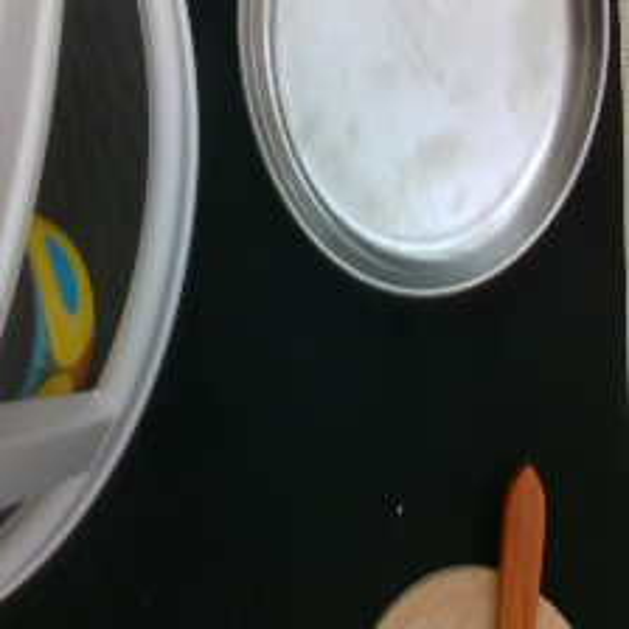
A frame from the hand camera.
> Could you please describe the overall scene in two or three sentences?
A dark, nearly black surface is seen from above, with a shiny round metal dish near the top. At the bottom, a reddish-brown wooden piece with a pointed tip lies over a pale, rounded wooden object. On the left, a curved light-grey frame partly surrounds something with a colourful yellow, blue and orange pattern.
> Tell me if the spot at pixel 599,276 is nearer to the camera than 0.5m. Return a boolean.
True
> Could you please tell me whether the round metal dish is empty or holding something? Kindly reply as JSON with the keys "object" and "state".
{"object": "round metal dish", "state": "empty"}
> How much distance separates the camera from the point seen at 442,605 (meters)?
Close to 0.316m.
> How much distance separates the camera from the plate seen at 431,133 (meters)?
Looks like 0.323m.
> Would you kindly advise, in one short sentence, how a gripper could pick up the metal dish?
Grip it by its raised rim and keep it level while lifting.
> Need depth of the spot at pixel 428,388 from the camera. Use meters.
I'd say 0.320m.
